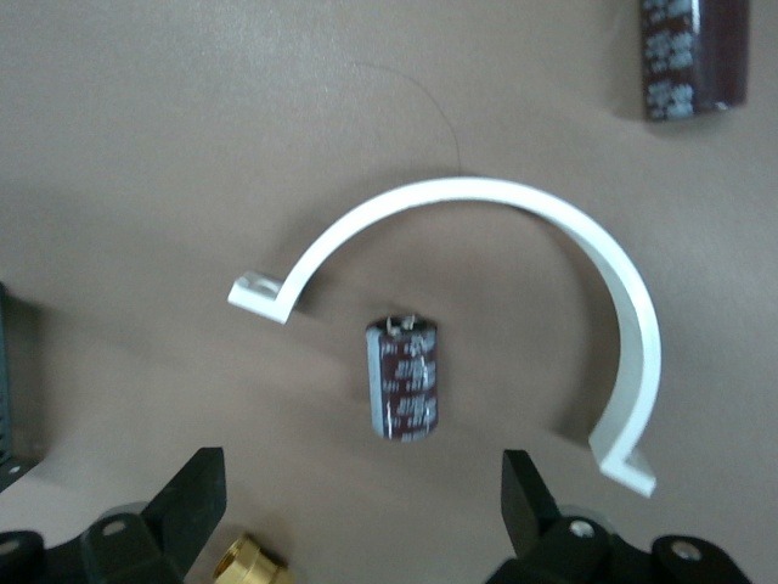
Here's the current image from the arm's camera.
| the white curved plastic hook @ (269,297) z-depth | 0.188 m. |
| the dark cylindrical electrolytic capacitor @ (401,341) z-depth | 0.189 m. |
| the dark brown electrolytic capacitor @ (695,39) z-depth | 0.156 m. |
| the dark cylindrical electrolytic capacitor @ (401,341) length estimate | 0.052 m. |
